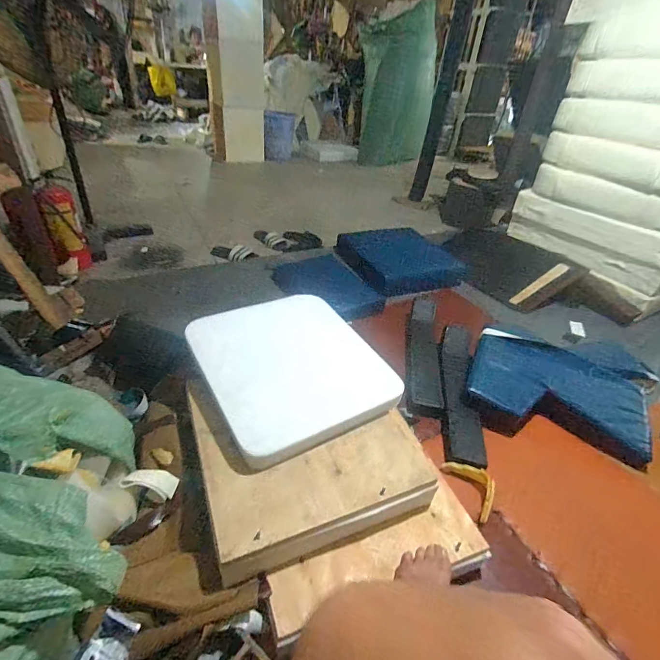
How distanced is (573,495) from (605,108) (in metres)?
1.685

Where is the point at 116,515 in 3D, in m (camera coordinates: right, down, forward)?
(-0.426, 0.370, 0.748)

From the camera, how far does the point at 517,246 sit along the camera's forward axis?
2.230 meters

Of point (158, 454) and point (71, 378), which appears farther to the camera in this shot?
point (71, 378)

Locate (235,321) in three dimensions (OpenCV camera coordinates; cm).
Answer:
(-26.1, -2.3, 103.3)

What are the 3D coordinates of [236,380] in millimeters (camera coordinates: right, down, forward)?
(-228, 124, 915)

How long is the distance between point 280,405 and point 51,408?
0.462 m

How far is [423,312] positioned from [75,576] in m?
1.378

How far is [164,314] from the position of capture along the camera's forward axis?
1.752 metres

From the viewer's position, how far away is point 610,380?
3.972 feet

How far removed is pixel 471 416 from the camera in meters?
1.120

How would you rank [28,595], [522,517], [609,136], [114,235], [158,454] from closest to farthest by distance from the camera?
[28,595] → [158,454] → [522,517] → [609,136] → [114,235]

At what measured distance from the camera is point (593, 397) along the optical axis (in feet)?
3.949

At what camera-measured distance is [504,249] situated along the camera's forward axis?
2210mm

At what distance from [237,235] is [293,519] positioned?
1.920 meters

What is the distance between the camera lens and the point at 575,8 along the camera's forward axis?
188.5 cm

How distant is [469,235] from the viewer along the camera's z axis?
7.589 ft

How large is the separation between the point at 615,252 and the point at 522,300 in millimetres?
449

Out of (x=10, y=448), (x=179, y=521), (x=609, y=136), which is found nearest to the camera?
(x=10, y=448)

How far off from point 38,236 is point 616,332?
107.27 inches

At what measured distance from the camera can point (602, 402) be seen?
1193 millimetres

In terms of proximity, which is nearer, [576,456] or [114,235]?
[576,456]

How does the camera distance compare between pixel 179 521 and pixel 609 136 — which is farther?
pixel 609 136
